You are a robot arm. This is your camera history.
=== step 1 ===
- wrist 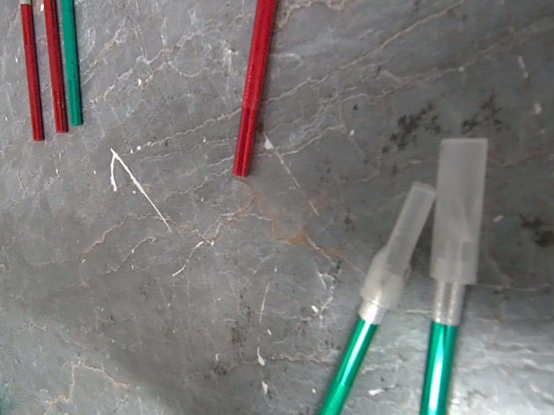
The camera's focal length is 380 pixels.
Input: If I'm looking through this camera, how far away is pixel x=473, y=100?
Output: 126 mm
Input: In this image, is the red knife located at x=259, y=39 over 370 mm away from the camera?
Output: No
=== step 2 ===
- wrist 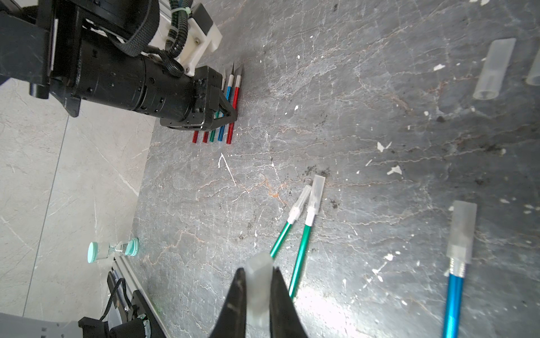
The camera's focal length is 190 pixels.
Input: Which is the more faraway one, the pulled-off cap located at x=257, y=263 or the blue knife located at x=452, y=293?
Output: The blue knife
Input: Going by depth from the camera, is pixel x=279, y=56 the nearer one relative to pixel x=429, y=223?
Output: No
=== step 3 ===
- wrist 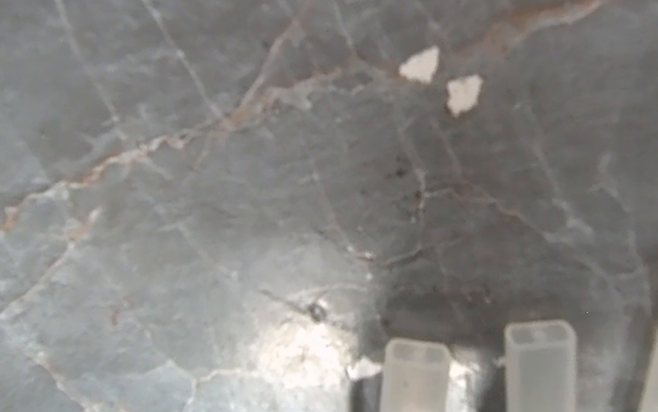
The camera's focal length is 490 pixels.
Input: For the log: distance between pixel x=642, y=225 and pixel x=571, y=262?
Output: 13 mm
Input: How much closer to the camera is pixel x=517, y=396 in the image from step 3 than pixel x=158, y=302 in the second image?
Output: 312 mm
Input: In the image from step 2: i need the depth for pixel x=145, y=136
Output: 625 mm
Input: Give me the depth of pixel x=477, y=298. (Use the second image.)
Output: 133 mm
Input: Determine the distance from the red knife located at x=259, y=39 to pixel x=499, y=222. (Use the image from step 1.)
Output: 104 mm
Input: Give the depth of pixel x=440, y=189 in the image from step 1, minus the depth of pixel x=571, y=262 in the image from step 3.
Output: 47 mm
